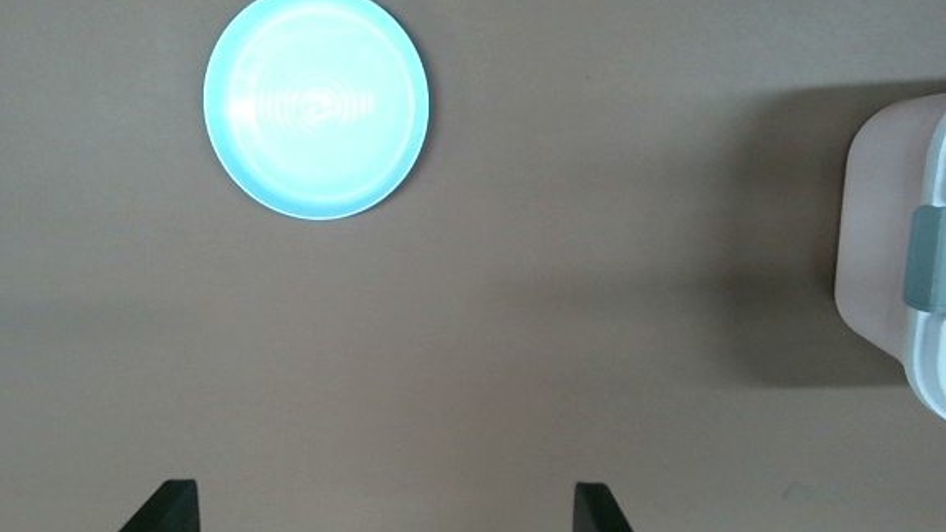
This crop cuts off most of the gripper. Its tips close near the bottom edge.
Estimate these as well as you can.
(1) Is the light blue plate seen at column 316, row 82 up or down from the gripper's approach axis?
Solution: up
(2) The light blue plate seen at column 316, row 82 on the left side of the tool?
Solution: Yes
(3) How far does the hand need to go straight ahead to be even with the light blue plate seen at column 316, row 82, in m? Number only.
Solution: 0.37
